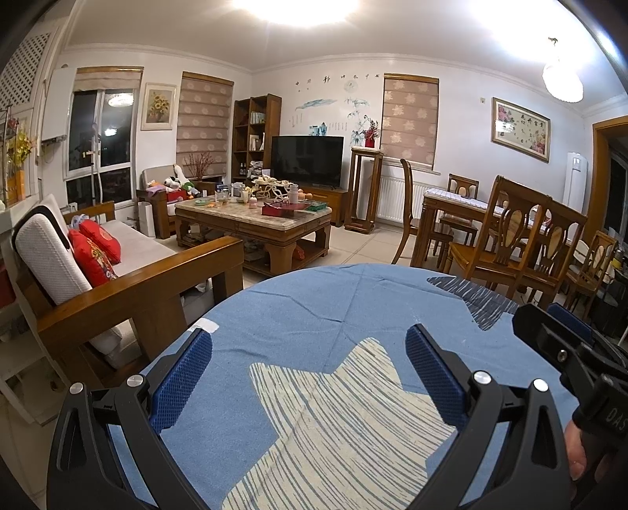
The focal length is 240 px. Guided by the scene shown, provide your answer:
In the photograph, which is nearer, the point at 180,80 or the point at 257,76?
the point at 180,80

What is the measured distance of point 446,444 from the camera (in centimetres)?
13.2

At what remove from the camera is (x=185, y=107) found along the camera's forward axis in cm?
286.5

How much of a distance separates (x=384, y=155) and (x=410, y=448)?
3.280 m

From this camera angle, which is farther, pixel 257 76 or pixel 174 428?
pixel 257 76

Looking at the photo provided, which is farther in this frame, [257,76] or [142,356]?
[257,76]

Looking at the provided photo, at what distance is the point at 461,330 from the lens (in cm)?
26.8

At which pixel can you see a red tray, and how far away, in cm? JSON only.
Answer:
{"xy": [285, 210], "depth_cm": 179.4}

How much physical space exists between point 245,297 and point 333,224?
316.6 centimetres

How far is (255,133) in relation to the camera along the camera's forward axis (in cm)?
377.4

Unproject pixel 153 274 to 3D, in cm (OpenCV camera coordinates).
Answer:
(-47.2, 3.8, 62.7)

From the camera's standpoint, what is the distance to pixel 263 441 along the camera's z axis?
0.143m

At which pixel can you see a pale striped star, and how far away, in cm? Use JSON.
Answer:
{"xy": [345, 424], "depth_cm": 16.0}

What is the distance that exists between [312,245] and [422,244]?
1027 mm

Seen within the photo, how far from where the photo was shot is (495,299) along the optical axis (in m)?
0.327

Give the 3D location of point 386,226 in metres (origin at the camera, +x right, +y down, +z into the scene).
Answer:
(1.180, -0.536, 3.454)

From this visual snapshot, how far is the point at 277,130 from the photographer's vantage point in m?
3.729

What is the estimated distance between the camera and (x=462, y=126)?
7.990 ft

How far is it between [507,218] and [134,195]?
13.234 ft

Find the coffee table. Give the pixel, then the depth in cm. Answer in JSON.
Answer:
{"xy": [251, 220], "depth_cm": 168.6}
